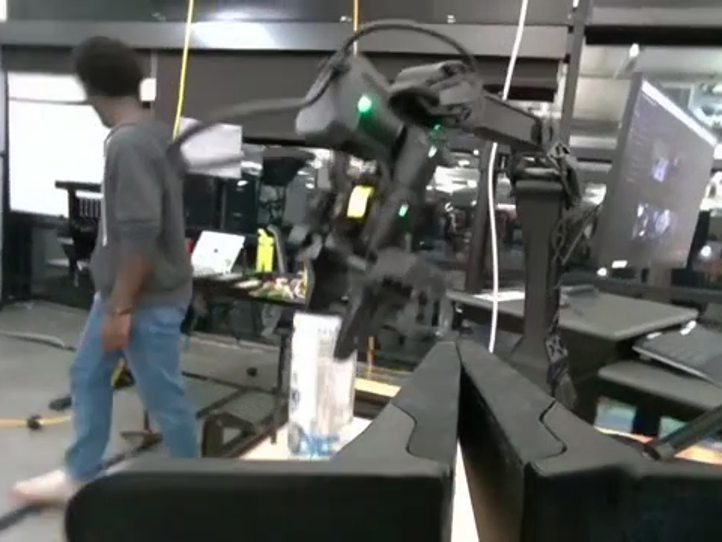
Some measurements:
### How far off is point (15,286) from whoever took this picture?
Approximately 4.31 metres

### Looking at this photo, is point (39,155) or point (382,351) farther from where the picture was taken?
Point (39,155)

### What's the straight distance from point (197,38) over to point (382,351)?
Approximately 2.65 metres

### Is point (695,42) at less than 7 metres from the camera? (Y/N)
Y

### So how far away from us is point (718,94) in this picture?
Approximately 2.97 metres

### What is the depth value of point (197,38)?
Approximately 3.67 metres

